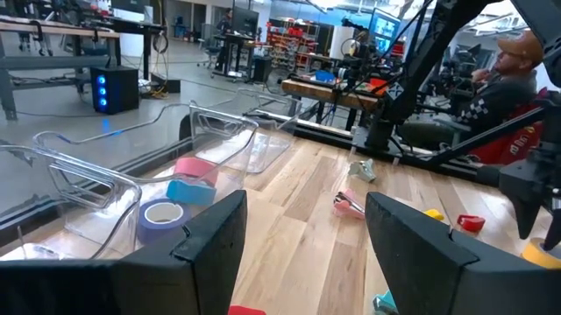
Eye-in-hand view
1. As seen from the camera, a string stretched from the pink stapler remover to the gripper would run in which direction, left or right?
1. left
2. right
1. left
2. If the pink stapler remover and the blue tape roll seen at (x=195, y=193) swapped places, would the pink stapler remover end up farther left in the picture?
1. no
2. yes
2. yes
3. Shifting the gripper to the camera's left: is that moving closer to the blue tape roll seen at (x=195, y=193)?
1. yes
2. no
1. yes
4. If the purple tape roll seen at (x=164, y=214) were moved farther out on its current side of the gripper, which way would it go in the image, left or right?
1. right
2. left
2. left
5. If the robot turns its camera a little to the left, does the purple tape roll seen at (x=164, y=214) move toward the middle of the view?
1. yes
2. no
1. yes
